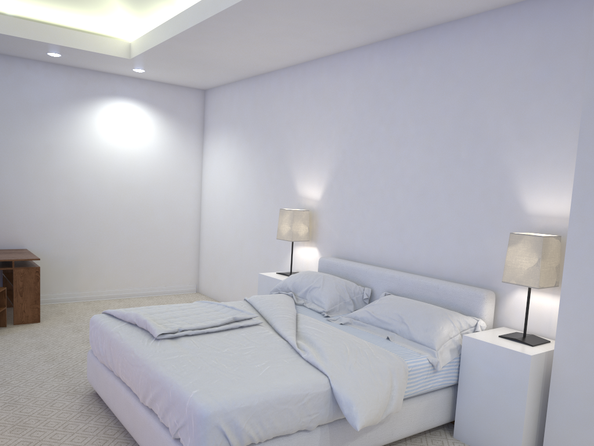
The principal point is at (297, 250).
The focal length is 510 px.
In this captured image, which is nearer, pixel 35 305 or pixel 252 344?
pixel 252 344

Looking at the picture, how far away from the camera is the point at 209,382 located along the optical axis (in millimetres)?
2190

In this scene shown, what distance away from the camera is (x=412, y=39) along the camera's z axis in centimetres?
363

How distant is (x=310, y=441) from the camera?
233cm

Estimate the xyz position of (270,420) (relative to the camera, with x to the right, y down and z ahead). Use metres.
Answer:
(-0.11, 0.71, 2.13)

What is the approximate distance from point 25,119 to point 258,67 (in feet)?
7.92

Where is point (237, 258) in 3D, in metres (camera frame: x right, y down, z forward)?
(-0.66, 0.09, 5.70)

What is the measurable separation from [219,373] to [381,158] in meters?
2.26

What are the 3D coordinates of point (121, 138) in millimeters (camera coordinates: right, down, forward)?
(-1961, -1252, 5741)

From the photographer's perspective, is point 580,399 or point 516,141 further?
point 516,141

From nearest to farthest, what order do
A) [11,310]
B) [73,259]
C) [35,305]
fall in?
[35,305] → [11,310] → [73,259]

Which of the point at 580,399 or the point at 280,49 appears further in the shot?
the point at 280,49

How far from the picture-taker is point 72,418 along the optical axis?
290cm

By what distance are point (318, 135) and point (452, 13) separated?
158cm

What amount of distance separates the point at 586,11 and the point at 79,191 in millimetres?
4853

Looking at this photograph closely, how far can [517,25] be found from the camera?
3.00 m

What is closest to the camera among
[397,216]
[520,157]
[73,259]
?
[520,157]

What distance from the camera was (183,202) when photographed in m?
6.27

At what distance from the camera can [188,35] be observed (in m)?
4.02

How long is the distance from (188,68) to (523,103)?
336 cm

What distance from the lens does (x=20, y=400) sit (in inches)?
122

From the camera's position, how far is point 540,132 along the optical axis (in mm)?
2899

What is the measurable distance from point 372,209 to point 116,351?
217cm
